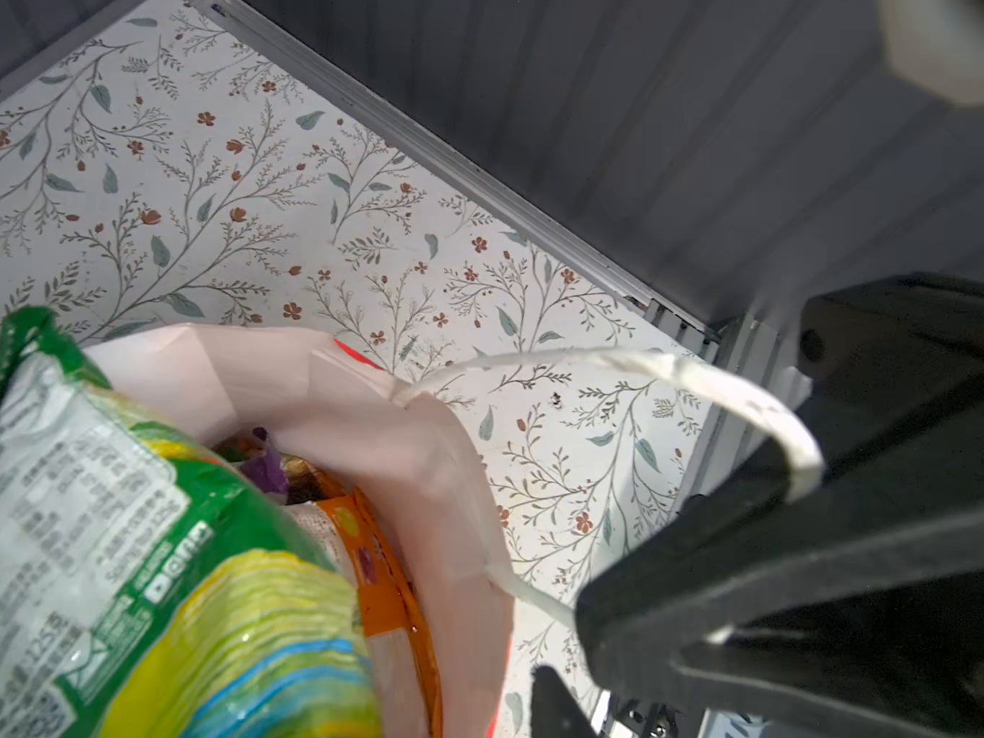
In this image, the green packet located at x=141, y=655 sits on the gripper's left.
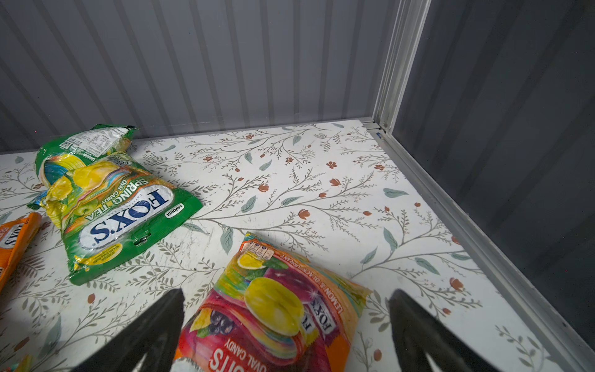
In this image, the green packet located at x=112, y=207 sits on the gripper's left.
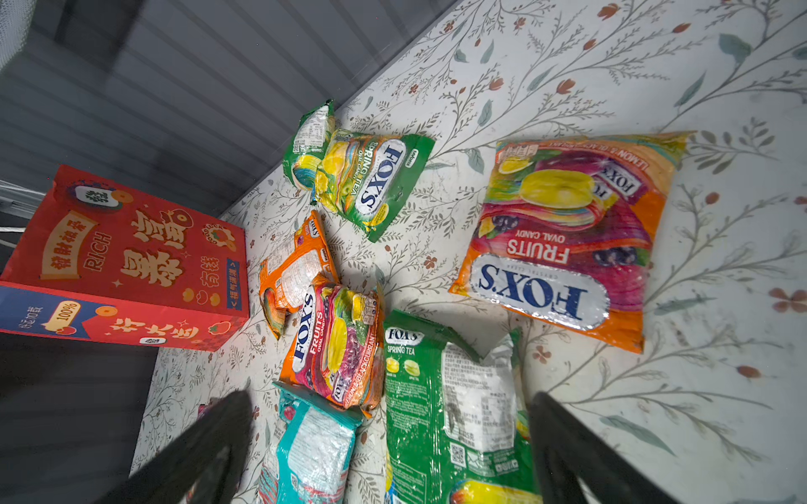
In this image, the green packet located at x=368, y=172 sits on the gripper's left.
